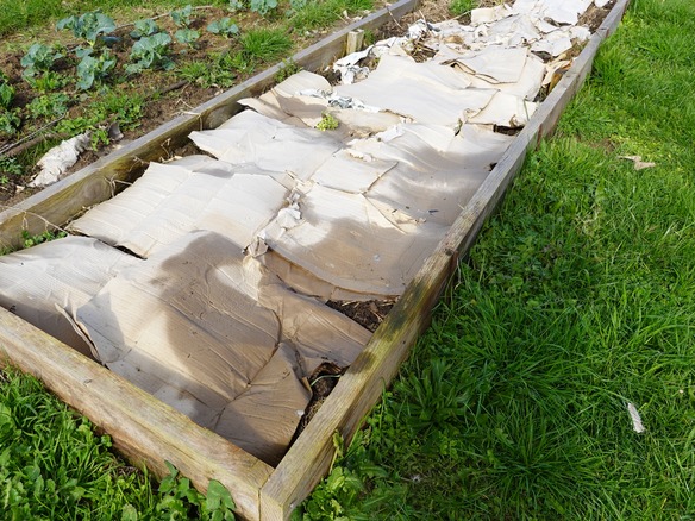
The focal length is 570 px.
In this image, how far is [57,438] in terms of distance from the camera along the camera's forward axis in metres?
1.90

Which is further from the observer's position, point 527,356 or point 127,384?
point 527,356

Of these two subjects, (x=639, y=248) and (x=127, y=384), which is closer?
(x=127, y=384)

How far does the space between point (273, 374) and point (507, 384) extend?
3.04 ft

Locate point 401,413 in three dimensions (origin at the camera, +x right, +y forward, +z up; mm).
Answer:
(198, 2137, -566)

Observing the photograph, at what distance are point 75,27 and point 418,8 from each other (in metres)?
3.67

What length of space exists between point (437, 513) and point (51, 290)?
5.76ft

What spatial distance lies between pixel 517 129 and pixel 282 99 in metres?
1.69

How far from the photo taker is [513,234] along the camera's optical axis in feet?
9.85

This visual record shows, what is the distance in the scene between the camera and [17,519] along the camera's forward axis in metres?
1.68

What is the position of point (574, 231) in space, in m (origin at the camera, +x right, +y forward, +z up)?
(1.18, 3.08, 0.15)

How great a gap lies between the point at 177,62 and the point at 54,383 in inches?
130

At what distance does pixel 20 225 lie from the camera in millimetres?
2615

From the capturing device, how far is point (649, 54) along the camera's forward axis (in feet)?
18.1

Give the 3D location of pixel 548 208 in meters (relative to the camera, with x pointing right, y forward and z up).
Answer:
(1.11, 3.27, 0.29)

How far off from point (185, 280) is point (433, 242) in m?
1.20

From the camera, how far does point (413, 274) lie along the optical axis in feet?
8.78

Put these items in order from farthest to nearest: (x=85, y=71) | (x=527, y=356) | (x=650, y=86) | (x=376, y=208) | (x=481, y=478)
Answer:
1. (x=650, y=86)
2. (x=85, y=71)
3. (x=376, y=208)
4. (x=527, y=356)
5. (x=481, y=478)

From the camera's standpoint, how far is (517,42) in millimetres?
5354

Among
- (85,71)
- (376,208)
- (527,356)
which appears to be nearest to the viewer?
(527,356)

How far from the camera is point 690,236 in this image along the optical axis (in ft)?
10.4

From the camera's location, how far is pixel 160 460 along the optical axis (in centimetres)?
182

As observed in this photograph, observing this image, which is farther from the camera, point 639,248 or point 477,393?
point 639,248
